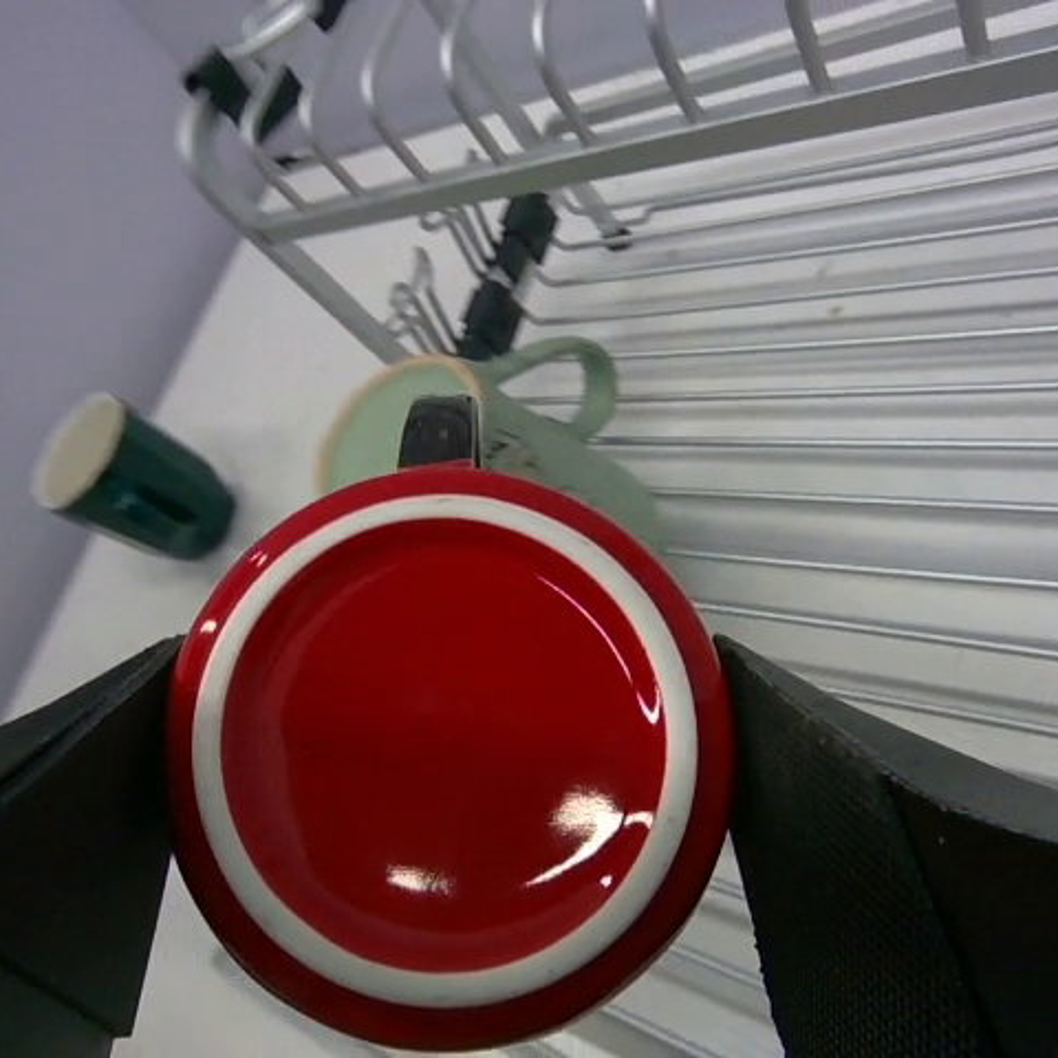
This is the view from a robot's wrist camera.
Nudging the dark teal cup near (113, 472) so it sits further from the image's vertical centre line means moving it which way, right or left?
left
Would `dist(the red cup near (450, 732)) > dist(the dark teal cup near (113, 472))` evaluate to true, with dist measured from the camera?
no
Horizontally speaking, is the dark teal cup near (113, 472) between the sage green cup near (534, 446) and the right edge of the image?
no
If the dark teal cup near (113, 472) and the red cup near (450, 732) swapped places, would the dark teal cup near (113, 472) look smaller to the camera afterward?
no
